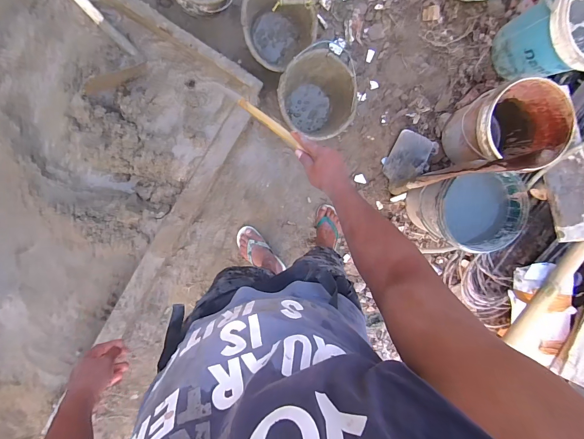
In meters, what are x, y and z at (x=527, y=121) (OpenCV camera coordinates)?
(0.922, -0.381, 1.179)

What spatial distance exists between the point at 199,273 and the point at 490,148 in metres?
1.19

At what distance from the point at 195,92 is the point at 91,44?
45.5cm

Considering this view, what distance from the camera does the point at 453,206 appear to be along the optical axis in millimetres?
1299

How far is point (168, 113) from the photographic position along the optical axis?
47.99 inches

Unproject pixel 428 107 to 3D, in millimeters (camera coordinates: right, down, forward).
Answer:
(590, -481, 1330)

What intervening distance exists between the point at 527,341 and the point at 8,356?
2136 mm

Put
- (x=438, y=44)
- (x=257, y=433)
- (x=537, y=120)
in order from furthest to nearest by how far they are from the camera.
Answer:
(x=438, y=44)
(x=537, y=120)
(x=257, y=433)

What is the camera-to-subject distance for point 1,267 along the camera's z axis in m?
1.39

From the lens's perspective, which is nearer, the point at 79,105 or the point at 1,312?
the point at 79,105

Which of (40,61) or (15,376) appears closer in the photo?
(40,61)

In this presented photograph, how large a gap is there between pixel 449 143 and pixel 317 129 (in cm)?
56.7

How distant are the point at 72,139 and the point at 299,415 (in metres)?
1.40

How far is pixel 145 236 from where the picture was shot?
1.27 m

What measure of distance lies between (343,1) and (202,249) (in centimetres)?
117.5

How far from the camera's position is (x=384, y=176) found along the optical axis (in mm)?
1363

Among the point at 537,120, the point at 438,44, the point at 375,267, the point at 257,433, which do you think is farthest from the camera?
the point at 438,44

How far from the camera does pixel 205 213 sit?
1.33m

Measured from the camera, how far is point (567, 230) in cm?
117.7

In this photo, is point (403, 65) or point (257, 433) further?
point (403, 65)

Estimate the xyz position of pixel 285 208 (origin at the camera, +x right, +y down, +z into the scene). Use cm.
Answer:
(-2.4, -4.8, 136.8)

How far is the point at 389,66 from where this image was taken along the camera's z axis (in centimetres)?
130.5

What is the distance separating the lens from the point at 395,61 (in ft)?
4.27
